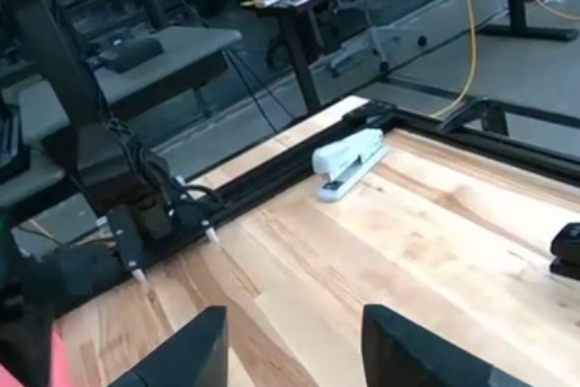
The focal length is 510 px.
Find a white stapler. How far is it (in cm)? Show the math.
Position in the image: (345, 159)
Edge pixels: (340, 141), (357, 181)
Apparent size = sqrt((357 - 340)^2 + (181 - 141)^2) = 43 px
True size: about 5.6 cm
Distance from the camera = focal length * true size / apparent size = 510 * 5.6 / 43 = 66.4 cm
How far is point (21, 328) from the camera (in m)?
0.359
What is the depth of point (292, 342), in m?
0.466
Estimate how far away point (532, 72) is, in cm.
268.4
